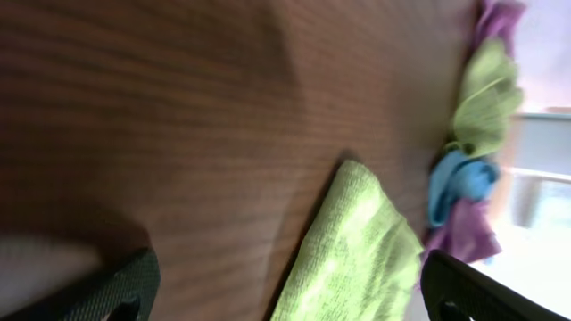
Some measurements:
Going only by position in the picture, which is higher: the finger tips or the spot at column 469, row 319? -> the finger tips
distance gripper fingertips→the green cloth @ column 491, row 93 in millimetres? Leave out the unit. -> 448
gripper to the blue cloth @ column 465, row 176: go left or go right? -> right
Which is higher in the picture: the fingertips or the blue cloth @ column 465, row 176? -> the blue cloth @ column 465, row 176
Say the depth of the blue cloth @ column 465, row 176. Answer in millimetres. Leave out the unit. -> 437
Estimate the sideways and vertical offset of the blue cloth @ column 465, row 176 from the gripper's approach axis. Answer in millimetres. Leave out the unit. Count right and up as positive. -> 270, -142
